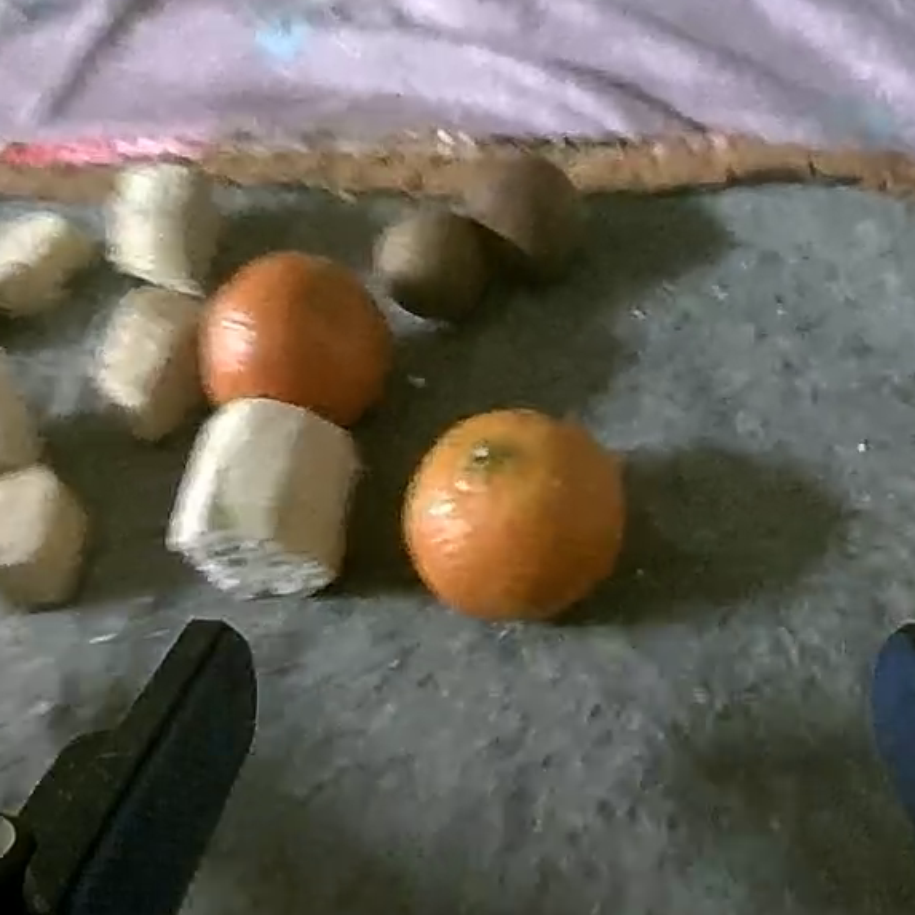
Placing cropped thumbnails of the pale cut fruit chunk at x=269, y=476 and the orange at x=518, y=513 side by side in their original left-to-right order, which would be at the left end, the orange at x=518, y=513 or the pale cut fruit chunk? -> The pale cut fruit chunk
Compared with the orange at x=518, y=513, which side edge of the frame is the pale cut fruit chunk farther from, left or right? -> Right
